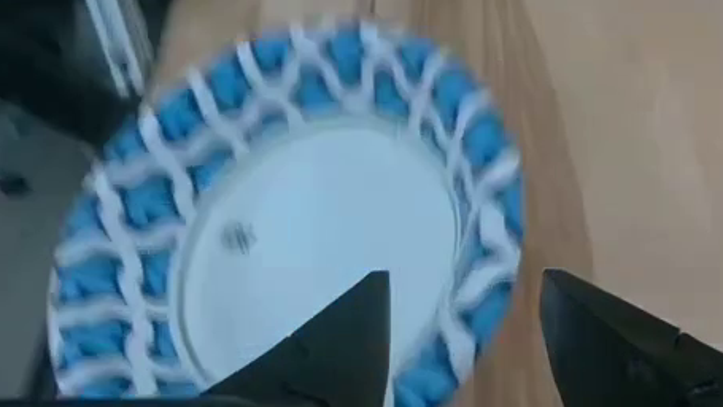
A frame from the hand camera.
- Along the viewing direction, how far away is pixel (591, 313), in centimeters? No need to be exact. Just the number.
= 8
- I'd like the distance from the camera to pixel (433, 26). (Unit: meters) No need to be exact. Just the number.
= 0.26
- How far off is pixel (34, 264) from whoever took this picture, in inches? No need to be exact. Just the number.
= 63
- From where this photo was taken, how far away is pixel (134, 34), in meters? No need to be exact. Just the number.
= 0.32
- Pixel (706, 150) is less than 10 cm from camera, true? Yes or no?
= no
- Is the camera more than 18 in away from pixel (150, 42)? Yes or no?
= no
